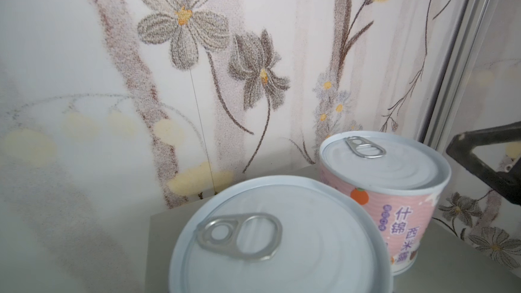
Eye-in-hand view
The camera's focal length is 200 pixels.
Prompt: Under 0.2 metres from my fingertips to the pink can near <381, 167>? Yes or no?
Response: yes

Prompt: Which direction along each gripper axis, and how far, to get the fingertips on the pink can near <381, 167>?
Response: 0.061 metres to the right, 0.030 metres up, 0.043 metres forward

